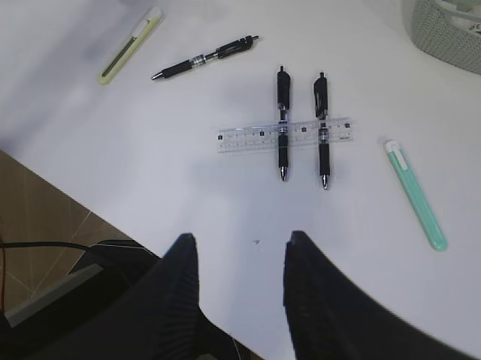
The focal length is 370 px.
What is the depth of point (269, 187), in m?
0.431
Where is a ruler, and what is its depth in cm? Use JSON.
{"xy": [283, 135], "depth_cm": 43.6}
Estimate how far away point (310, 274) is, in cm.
9.0
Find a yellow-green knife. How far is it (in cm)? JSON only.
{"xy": [128, 45], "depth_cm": 49.1}
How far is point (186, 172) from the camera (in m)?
0.446
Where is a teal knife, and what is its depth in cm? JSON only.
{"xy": [415, 193], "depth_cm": 40.5}
